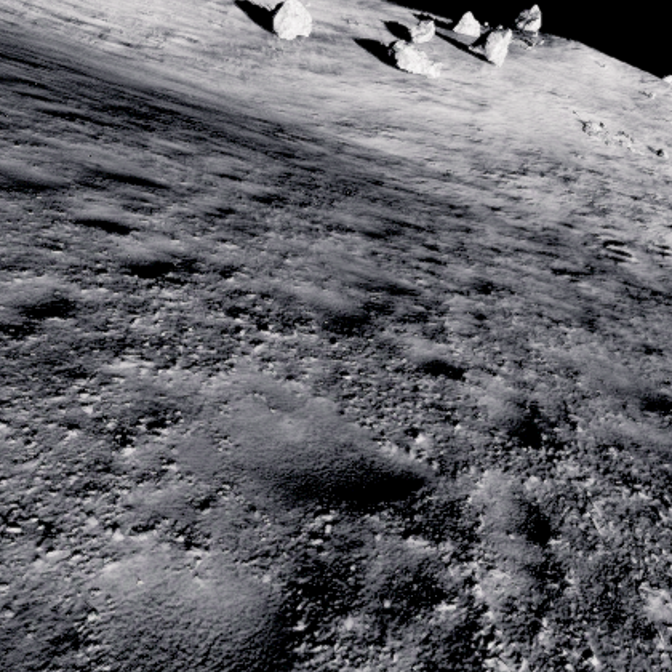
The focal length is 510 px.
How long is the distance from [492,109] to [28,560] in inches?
1349

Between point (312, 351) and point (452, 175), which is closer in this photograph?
point (312, 351)

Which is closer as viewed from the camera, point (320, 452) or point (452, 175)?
point (320, 452)

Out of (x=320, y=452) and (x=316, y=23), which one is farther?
(x=316, y=23)

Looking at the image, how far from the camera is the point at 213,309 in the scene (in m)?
4.95

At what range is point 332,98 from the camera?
2369cm

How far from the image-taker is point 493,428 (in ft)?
16.7

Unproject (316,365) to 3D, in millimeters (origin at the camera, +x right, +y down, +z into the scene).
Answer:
(-203, 254, 4800)

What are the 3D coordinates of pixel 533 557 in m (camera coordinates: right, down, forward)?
(1.35, 1.51, 3.77)

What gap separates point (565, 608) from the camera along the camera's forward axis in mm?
3487

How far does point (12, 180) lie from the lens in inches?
224

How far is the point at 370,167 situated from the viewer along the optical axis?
52.1 ft

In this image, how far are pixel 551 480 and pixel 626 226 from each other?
1910 centimetres

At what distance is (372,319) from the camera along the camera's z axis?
621 cm

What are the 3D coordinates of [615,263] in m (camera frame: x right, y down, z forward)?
(8.26, -2.26, 15.74)

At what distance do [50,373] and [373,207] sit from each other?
906 centimetres

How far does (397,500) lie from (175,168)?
704 centimetres

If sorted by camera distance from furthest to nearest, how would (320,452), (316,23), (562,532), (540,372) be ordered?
(316,23)
(540,372)
(562,532)
(320,452)

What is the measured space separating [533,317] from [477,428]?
14.1ft

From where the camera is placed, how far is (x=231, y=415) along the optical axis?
375cm

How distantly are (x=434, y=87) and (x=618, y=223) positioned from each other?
15818 mm

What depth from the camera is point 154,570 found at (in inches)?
101

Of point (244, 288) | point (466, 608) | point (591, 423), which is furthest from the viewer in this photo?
point (591, 423)
